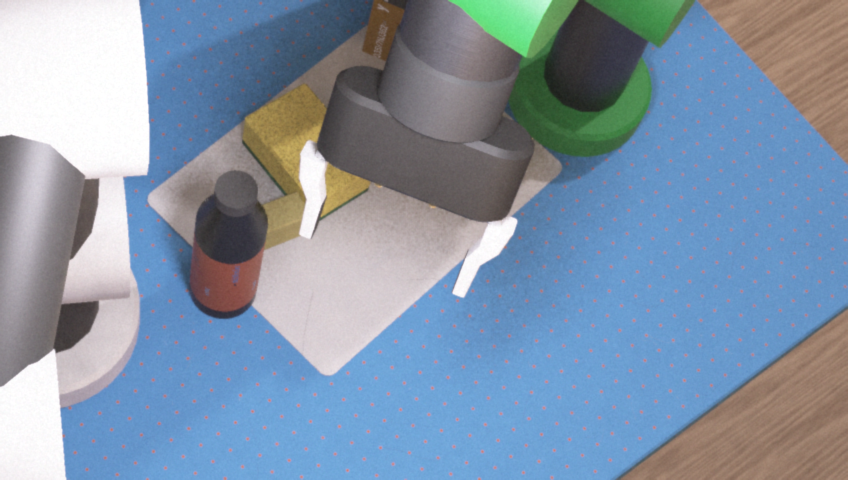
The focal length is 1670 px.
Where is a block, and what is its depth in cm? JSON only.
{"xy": [283, 219], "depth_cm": 130.3}
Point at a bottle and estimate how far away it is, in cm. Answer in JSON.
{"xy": [228, 247], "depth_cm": 118.7}
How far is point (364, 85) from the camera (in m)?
0.96
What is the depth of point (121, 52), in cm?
78.4
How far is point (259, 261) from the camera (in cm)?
123.3
